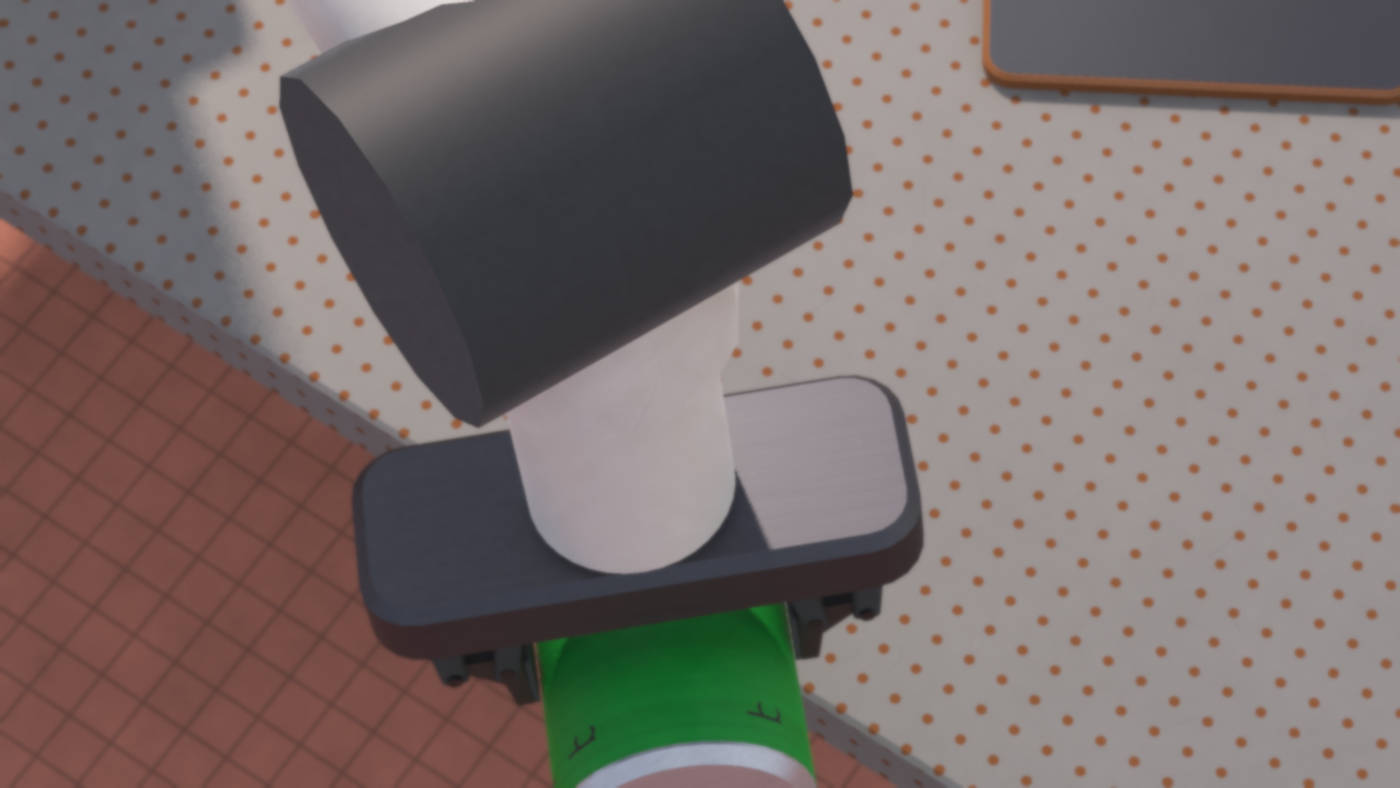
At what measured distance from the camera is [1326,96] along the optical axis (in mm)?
1249

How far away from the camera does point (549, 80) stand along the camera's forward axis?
83.8 centimetres

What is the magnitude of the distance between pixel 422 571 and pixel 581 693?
2.79 inches

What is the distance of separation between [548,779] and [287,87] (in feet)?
3.469

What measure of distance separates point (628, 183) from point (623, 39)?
0.033m

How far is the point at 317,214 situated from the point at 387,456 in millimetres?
234

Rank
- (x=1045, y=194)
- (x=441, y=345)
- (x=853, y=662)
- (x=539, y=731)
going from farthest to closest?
(x=539, y=731) > (x=1045, y=194) > (x=853, y=662) > (x=441, y=345)

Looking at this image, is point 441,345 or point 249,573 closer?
point 441,345

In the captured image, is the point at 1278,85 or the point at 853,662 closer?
the point at 853,662

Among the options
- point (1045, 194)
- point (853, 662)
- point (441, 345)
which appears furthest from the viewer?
point (1045, 194)

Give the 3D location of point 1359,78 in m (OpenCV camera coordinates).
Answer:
(0.223, -0.107, 1.249)

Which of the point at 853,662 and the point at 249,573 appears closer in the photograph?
the point at 853,662

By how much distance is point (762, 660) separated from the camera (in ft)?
3.424

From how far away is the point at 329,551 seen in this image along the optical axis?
6.386 feet

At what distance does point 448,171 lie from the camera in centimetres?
82.9

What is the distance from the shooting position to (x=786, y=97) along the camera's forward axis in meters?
0.851

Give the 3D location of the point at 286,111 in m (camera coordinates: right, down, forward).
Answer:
(-0.099, -0.068, 0.883)

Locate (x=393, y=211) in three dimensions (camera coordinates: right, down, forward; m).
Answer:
(-0.069, -0.041, 0.832)

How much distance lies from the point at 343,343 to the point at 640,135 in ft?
1.278

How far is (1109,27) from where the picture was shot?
1258mm

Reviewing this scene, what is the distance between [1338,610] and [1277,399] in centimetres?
7.6

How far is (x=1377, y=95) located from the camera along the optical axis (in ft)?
4.092

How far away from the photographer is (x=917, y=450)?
1.196 meters
